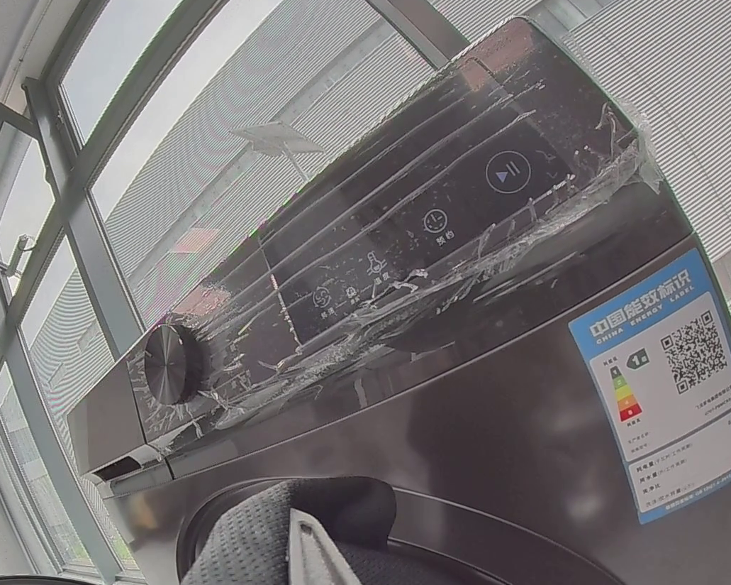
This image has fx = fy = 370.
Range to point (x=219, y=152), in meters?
1.117m

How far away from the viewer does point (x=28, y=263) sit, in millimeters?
1625mm

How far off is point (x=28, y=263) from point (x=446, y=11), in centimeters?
243.0cm

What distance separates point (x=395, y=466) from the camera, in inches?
7.4in

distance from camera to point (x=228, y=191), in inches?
43.9in

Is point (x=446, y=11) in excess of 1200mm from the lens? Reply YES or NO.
NO

